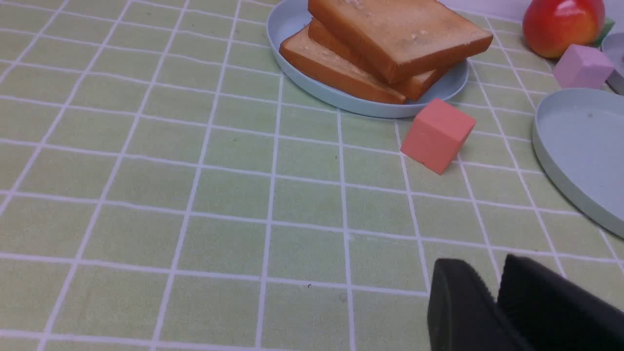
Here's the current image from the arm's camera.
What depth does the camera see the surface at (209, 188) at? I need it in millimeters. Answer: 278
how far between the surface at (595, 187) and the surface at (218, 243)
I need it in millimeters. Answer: 298
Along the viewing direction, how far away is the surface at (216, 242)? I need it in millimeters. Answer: 251
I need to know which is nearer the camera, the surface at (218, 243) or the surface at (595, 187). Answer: surface at (218, 243)
